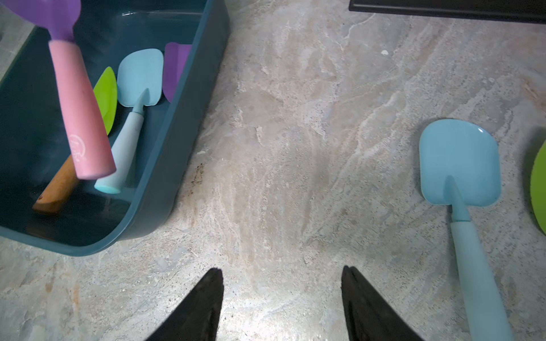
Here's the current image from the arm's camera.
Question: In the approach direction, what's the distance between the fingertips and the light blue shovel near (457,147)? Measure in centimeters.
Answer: I'd say 12.8 cm.

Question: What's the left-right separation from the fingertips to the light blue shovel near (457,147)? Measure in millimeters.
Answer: It comes to 189 mm to the right.

